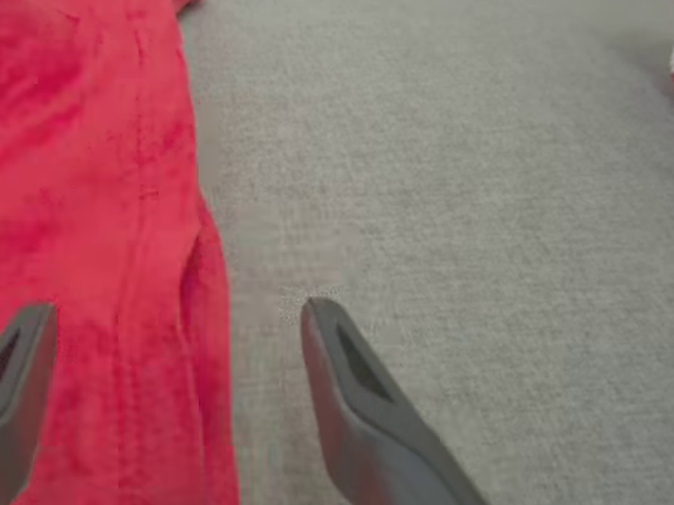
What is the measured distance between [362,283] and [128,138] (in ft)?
0.293

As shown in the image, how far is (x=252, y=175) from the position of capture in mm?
197

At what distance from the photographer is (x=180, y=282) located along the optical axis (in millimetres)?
149

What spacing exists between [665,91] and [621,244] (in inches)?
4.32

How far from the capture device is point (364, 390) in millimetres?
92

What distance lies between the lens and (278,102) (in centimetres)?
23.2

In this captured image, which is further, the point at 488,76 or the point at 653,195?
the point at 488,76

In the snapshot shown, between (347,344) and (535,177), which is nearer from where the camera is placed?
(347,344)

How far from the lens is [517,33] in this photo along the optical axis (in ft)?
1.004

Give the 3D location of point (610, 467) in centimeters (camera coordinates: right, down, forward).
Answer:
(5.8, 4.6, 14.1)

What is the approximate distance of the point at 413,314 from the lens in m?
0.164

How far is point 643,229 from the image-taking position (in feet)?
0.667

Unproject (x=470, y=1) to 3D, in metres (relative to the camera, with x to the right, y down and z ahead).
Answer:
(0.064, -0.124, 0.334)

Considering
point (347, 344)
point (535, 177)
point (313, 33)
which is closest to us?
point (347, 344)

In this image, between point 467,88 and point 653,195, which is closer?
point 653,195

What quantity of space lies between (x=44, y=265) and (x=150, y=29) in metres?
0.116

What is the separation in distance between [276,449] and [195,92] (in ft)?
0.495

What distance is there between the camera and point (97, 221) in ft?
0.555

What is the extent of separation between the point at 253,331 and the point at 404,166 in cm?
8.5

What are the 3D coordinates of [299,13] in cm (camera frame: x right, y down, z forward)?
(-1.8, -11.2, 30.0)

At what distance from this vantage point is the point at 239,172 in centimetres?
19.8

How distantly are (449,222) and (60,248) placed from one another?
114 millimetres

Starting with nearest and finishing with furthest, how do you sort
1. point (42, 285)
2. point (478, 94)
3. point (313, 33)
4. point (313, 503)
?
point (313, 503)
point (42, 285)
point (478, 94)
point (313, 33)
